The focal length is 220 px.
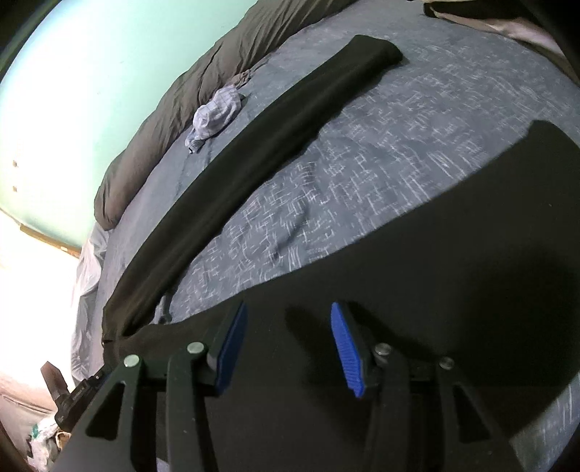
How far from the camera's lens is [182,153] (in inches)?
23.16

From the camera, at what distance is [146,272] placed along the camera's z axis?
1.071 ft

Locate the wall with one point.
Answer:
(91,73)

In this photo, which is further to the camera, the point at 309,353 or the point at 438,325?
the point at 309,353

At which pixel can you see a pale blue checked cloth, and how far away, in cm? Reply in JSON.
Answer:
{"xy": [216, 114], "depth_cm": 40.3}

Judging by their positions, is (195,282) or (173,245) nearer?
(195,282)

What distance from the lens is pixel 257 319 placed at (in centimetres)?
16.0

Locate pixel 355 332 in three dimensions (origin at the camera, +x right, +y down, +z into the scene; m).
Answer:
(0.028, 0.035, 0.088)

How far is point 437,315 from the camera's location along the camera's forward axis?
8.9 centimetres

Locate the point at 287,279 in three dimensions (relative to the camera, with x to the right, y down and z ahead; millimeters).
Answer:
(-2, 21, 161)

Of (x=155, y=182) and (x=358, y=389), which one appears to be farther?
(x=155, y=182)

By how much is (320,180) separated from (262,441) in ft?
0.703

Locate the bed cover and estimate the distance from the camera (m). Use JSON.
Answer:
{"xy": [381, 156], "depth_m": 0.157}

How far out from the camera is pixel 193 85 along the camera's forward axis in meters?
0.626

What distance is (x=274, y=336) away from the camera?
0.145 m

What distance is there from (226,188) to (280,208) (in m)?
0.101

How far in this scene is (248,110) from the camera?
0.382m

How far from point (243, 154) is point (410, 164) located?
0.645ft

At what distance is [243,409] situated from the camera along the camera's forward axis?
0.133m

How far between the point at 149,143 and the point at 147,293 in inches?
30.44
